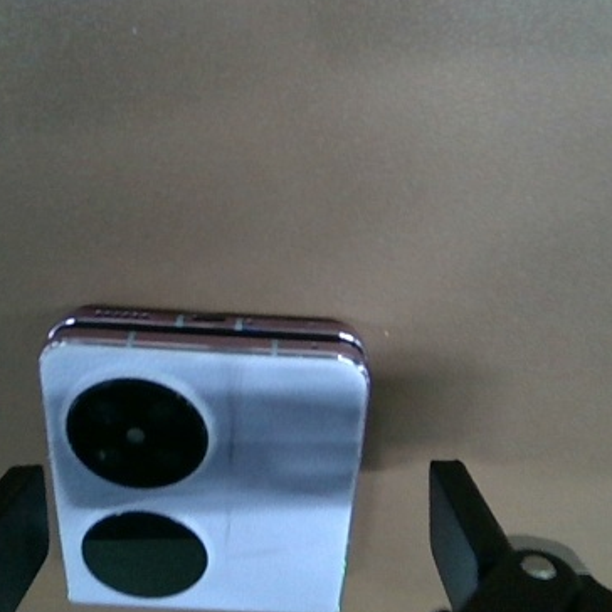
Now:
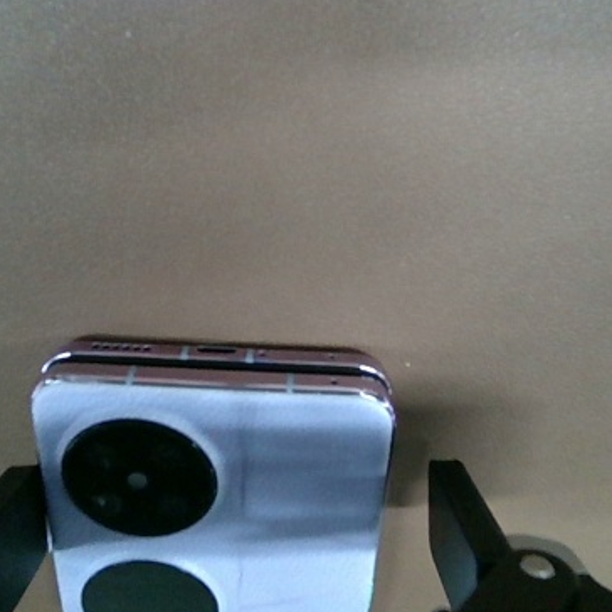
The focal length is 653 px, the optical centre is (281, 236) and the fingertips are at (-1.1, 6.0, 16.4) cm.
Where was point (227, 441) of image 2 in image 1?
[217, 400]
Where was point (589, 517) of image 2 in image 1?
[557, 479]
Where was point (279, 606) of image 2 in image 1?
[263, 555]
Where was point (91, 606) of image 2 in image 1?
[90, 554]
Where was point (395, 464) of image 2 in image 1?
[372, 426]
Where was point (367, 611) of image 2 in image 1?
[343, 563]
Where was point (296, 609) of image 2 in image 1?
[278, 559]
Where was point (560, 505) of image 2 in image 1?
[528, 467]
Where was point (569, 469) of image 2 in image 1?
[535, 433]
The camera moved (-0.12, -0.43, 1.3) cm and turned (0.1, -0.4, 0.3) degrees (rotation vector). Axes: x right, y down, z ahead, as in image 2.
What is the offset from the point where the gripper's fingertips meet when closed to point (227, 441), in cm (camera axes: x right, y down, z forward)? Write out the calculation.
Match in image 1: (217, 400)
Lens distortion: small
With the camera's turn undone = (217, 400) rotated by (-0.1, 0.4, -0.3) degrees = (222, 401)
Disparity in y = 401 - 441 = -40 px
Pixels from centre = 401 - 236 = 165 px
Depth = (focal length * move down - pixels from centre * move ahead) / disparity = (653 * (-0.43) - 165 * 1.3) / (-40) = (-280.79 - 214.5) / (-40) = -495.29 / (-40) = 12.4 cm
Right of the camera = (x - centre x) * depth / focal length = (227 - 281) * 12.4 / 653 = -1.0 cm
Down from the camera = (y - centre y) * depth / focal length = (441 - 236) * 12.4 / 653 = 3.9 cm
Offset = (right, down, depth) - fingertips = (-1.0, 3.9, 12.4) - (-1.1, 6.0, 16.4) = (0.1, -2.1, -4.0) cm
If I closed now, would that point be between the fingertips? no
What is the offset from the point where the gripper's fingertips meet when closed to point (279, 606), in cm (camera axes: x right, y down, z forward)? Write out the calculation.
Match in image 1: (263, 555)
Lens distortion: small
With the camera's turn undone = (263, 555) rotated by (-0.1, 0.4, -0.3) degrees = (269, 556)
Disparity in y = 556 - 606 = -50 px
Pixels from centre = 556 - 236 = 320 px
Depth = (focal length * move down - pixels from centre * move ahead) / disparity = (653 * (-0.43) - 320 * 1.3) / (-50) = (-280.79 - 416) / (-50) = -696.79 / (-50) = 13.9 cm
Right of the camera = (x - centre x) * depth / focal length = (279 - 281) * 13.9 / 653 = 0.0 cm
Down from the camera = (y - centre y) * depth / focal length = (606 - 236) * 13.9 / 653 = 7.9 cm
Offset = (right, down, depth) - fingertips = (0.0, 7.9, 13.9) - (-1.1, 6.0, 16.4) = (1.1, 1.9, -2.5) cm
If I closed now, would that point be between the fingertips? maybe
